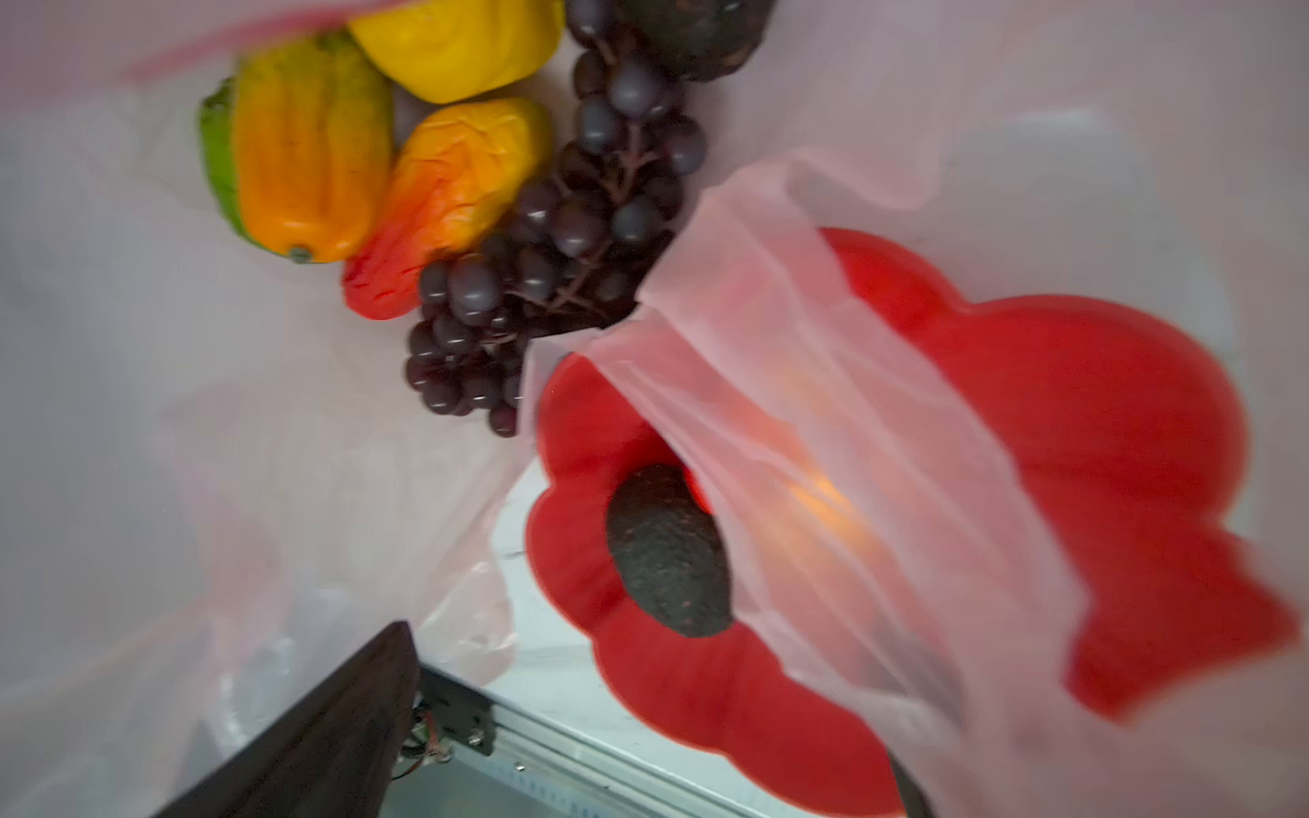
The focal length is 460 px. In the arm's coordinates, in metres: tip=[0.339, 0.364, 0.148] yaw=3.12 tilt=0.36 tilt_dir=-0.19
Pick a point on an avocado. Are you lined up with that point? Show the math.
Avocado: pixel (665, 540)
Where the gripper would land: (732, 390)
Error right in the image ≈ -0.017 m
Error up in the image ≈ -0.049 m
Image right, in the arm's axes = (cos(yaw), sin(yaw)) = (cos(3.12), sin(3.12)) = (-1.000, 0.022)
Image up, in the arm's axes = (-sin(yaw), cos(yaw)) = (-0.022, -1.000)
Move = error right × image right + error up × image up = -0.017 × (-1.000, 0.022) + (-0.049) × (-0.022, -1.000) = (0.018, 0.049) m
Target = tip + move = (0.339, 0.364) + (0.018, 0.049) = (0.357, 0.413) m
Distance to move = √(0.018² + 0.049²) = 0.052 m
Lined up (within 0.02 m)? 0.052 ≥ 0.02, so no
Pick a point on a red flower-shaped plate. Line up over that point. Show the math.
Red flower-shaped plate: pixel (1111, 407)
Where the gripper would land: (732, 390)
Error right in the image ≈ 0.110 m
Error up in the image ≈ 0.028 m (measured in the arm's xy plane; from this camera angle, the point appears below the landing spot)
Image right, in the arm's axes = (cos(yaw), sin(yaw)) = (cos(3.12), sin(3.12)) = (-1.000, 0.022)
Image up, in the arm's axes = (-sin(yaw), cos(yaw)) = (-0.022, -1.000)
Move = error right × image right + error up × image up = 0.110 × (-1.000, 0.022) + 0.028 × (-0.022, -1.000) = (-0.111, -0.026) m
Target = tip + move = (0.339, 0.364) + (-0.111, -0.026) = (0.228, 0.338) m
Distance to move = √((-0.111)² + (-0.026)²) = 0.114 m
Lined up before the move (within 0.02 m)? 0.114 ≥ 0.02, so no
